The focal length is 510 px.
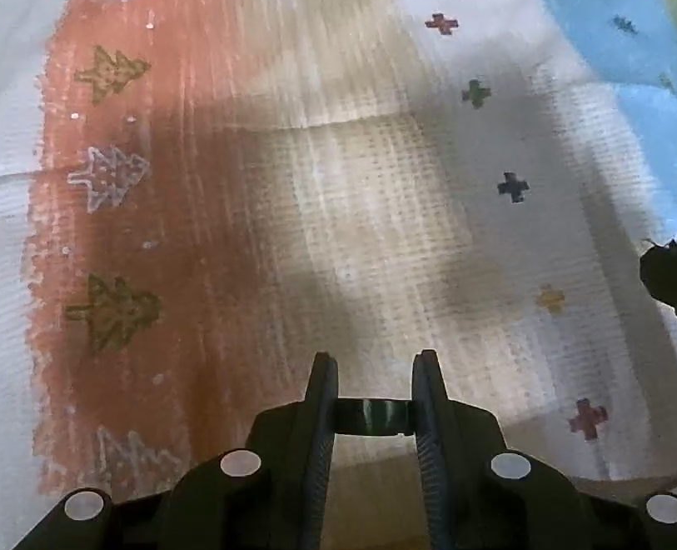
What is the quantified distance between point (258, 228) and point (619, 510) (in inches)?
7.23

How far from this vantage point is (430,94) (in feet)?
0.820

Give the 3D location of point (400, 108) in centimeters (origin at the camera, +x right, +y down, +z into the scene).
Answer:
(3.1, -8.3, 24.6)

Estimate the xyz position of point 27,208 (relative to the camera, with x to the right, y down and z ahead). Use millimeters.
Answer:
(-149, -29, 212)

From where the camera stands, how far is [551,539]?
57 millimetres

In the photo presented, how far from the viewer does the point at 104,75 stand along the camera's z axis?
24.1 cm

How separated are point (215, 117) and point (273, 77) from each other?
0.038 metres

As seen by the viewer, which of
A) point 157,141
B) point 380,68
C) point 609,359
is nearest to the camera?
point 609,359

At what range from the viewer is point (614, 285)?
0.220 m

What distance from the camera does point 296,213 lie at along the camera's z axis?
224 mm

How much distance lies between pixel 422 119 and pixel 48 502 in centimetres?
24.4

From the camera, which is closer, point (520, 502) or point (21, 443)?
point (520, 502)

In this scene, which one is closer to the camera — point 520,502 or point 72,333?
point 520,502

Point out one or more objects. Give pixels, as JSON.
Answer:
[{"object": "dark ring", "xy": [375, 418]}]

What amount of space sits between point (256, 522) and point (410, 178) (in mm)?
189

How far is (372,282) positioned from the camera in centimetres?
21.6

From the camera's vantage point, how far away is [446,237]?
0.225 metres

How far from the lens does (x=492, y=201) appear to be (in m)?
0.232
